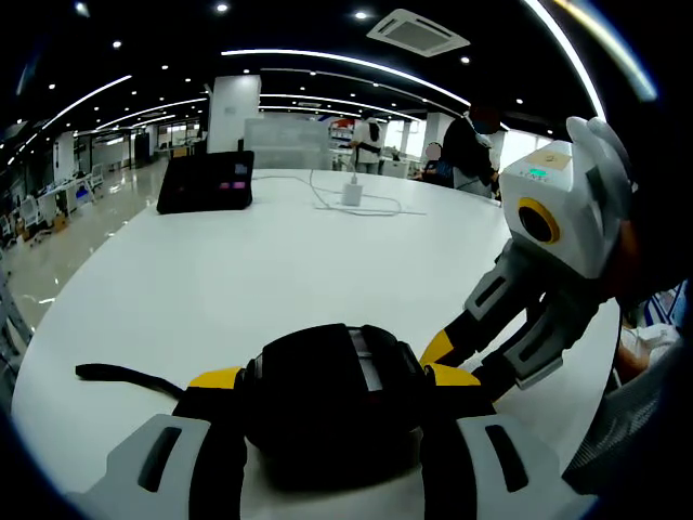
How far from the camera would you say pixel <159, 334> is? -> I'd estimate 16 cm.
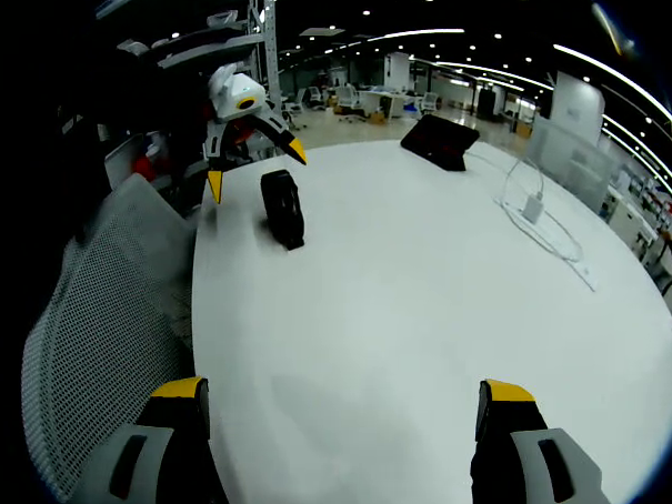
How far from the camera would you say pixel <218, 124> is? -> I'd estimate 29 cm.
